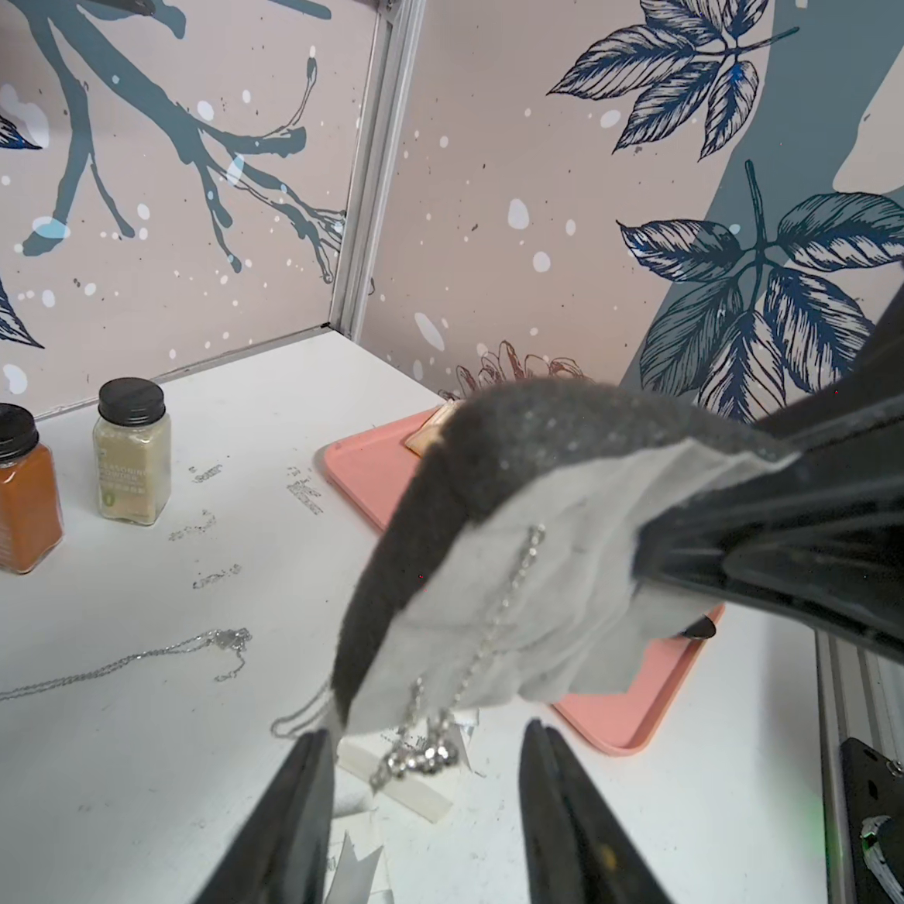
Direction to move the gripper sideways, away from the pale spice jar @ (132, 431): right.
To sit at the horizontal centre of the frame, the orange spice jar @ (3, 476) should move right.
